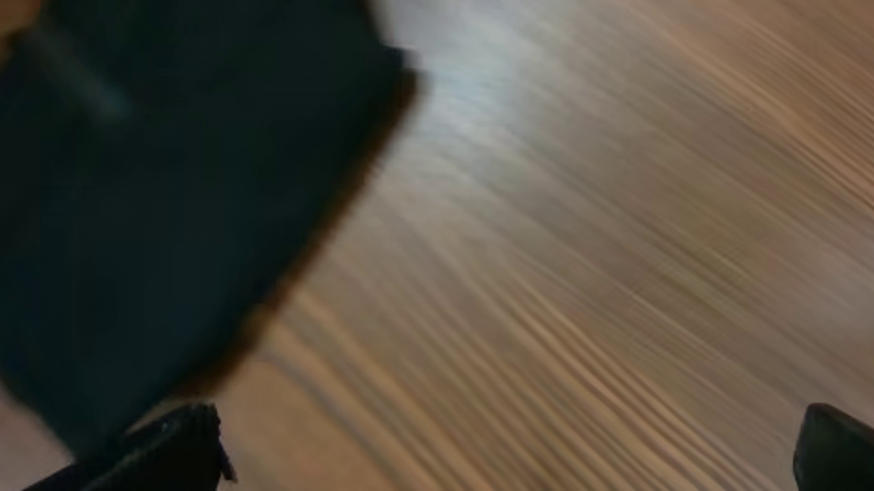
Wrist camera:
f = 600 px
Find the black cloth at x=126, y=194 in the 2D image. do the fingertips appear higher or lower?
In the 2D image, the fingertips appear lower than the black cloth at x=126, y=194.
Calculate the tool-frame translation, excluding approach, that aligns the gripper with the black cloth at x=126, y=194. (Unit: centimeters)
Move 16.9 centimeters to the left and 3.0 centimeters down.
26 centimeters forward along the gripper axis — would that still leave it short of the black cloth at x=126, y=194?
No
